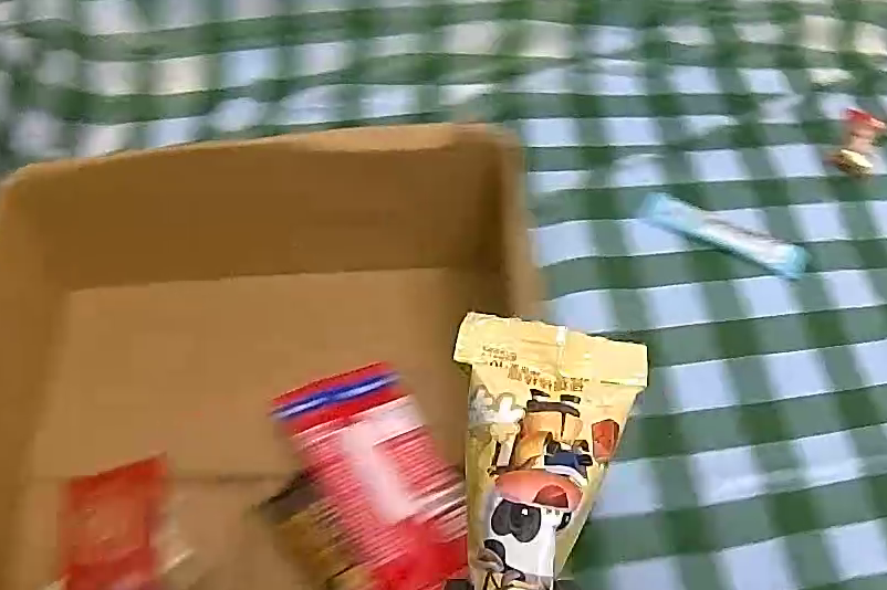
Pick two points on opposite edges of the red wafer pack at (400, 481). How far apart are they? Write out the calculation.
Physical size ≈ 5.5 cm
Edge pixels: (336, 515), (441, 461)
Size in pixels = √((441 − 336)² + (515 − 461)²) = 118 px
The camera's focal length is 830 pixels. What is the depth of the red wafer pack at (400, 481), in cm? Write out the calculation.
Distance from the camera = focal length × physical size / size in pixels = 830 × 5.5 / 118 = 38.7 cm
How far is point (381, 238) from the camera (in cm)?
44.8
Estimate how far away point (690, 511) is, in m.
0.419
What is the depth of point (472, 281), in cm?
46.6
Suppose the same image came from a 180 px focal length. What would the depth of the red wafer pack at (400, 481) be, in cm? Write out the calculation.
Distance from the camera = focal length × physical size / size in pixels = 180 × 5.5 / 118 = 8.4 cm
